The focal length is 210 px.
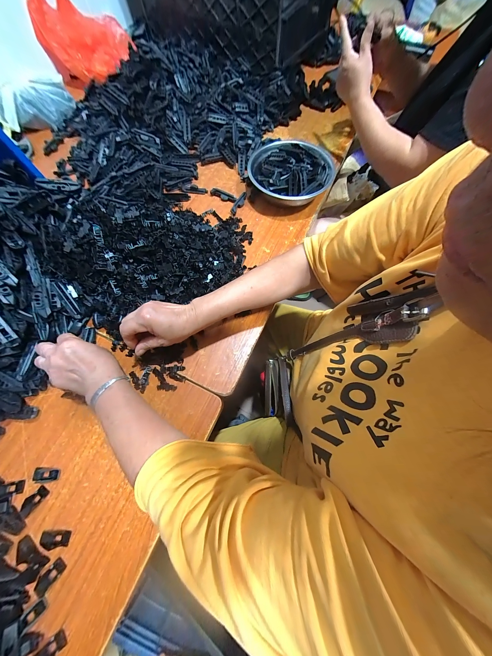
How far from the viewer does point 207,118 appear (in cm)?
60.8

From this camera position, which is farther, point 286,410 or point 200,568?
point 286,410

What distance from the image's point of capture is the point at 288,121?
0.667 meters

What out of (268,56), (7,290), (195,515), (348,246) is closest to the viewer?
(195,515)

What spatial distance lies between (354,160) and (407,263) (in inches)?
27.81

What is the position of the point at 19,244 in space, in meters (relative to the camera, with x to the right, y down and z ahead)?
(-0.396, -0.146, 0.364)

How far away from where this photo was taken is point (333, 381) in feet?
0.907

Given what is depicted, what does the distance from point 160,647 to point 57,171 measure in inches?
49.27

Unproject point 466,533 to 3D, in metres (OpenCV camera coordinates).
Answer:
(0.109, 0.102, 0.103)

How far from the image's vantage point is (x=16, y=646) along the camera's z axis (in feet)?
0.876

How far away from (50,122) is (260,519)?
1124 mm

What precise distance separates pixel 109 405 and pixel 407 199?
0.428 meters

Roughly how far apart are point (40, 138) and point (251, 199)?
0.706m

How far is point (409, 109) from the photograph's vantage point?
50.1cm

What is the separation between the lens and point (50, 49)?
68.4 centimetres

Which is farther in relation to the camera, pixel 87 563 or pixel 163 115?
pixel 163 115

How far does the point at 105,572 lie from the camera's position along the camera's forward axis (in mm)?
300

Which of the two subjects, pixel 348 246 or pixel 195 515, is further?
pixel 348 246

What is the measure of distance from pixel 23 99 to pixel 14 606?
3.714 feet

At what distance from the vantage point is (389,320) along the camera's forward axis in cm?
22.9

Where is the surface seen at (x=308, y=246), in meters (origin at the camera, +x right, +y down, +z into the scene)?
(0.100, -0.130, 0.334)

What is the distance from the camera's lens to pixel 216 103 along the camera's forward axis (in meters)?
0.609

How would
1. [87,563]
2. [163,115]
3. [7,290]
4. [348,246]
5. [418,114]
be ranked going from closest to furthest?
[348,246] < [87,563] < [7,290] < [418,114] < [163,115]
